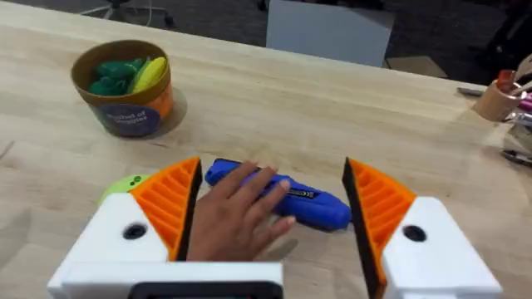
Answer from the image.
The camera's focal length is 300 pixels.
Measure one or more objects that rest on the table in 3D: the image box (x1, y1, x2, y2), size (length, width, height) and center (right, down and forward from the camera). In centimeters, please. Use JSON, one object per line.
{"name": "brown toy bucket", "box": [71, 40, 174, 137], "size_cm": [14.2, 14.2, 10.1], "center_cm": [-23.1, -10.0, 51.8]}

